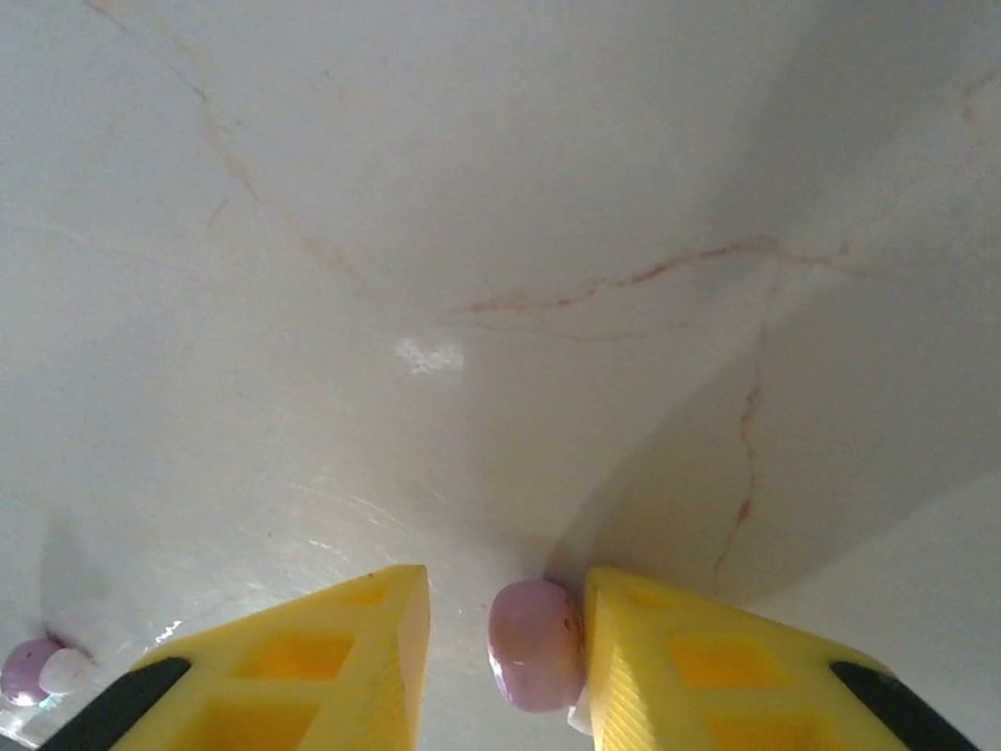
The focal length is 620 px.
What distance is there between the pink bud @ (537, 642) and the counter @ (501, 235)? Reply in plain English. That's roughly 58mm.
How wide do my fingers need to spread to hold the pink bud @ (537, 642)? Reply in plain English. Something like 14mm.
